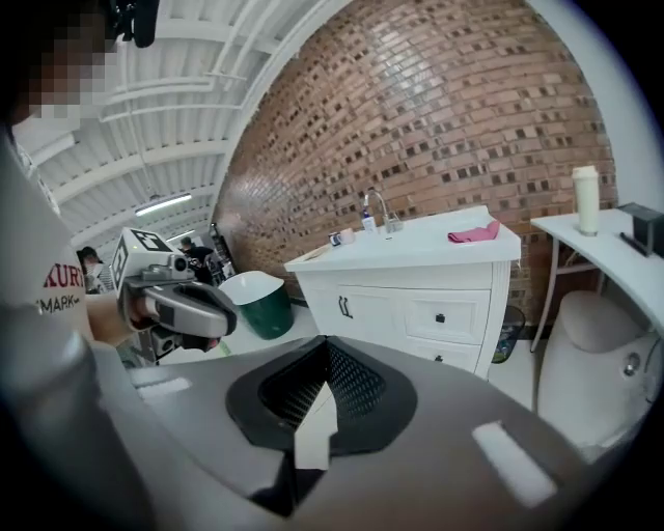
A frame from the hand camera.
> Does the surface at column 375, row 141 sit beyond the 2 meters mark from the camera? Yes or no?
No.
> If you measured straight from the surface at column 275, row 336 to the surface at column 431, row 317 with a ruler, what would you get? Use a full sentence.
The straight-line distance between the surface at column 275, row 336 and the surface at column 431, row 317 is 1.57 meters.
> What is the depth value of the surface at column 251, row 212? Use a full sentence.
The surface at column 251, row 212 lies at roughly 2.32 meters from the camera.
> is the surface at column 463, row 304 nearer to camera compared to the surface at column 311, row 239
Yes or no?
Yes.
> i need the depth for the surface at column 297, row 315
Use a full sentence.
The camera is separated from the surface at column 297, row 315 by 1.90 meters.
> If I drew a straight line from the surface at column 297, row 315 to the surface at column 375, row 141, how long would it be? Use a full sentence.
The distance separating the surface at column 297, row 315 and the surface at column 375, row 141 is roughly 1.96 meters.
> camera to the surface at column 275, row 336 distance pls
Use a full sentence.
The surface at column 275, row 336 lies at roughly 1.56 meters from the camera.
